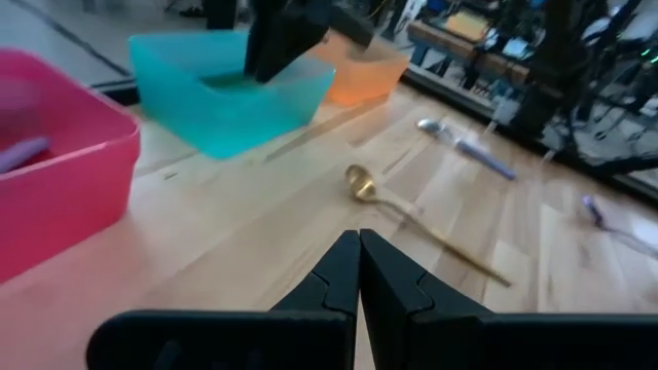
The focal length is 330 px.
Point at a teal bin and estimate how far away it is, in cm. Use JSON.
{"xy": [224, 112], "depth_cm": 26.3}
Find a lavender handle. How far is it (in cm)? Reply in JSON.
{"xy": [476, 153], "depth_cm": 49.0}
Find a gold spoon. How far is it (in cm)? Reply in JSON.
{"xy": [360, 178], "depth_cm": 31.9}
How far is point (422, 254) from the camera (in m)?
0.284
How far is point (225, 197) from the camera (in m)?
0.263
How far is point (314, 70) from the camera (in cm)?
40.4
